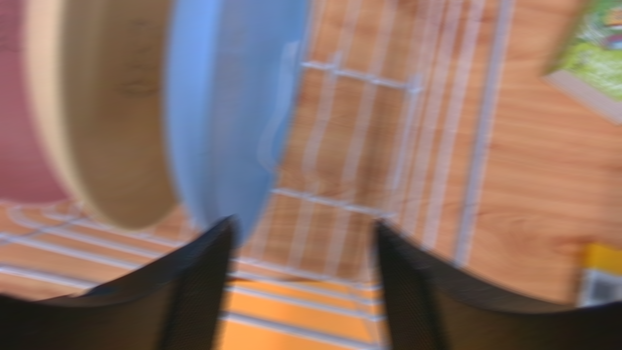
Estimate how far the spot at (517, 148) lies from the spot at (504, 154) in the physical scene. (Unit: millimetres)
about 14 mm
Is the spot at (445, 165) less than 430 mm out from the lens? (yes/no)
yes
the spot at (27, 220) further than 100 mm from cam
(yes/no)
yes
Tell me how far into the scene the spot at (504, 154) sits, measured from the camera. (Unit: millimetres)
about 329 mm
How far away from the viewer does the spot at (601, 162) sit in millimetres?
about 336 mm
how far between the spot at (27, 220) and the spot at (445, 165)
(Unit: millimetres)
about 370 mm
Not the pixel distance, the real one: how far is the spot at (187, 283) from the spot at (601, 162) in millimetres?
about 401 mm
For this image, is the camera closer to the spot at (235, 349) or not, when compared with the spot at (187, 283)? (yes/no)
no
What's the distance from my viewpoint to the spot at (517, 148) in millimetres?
about 331 mm
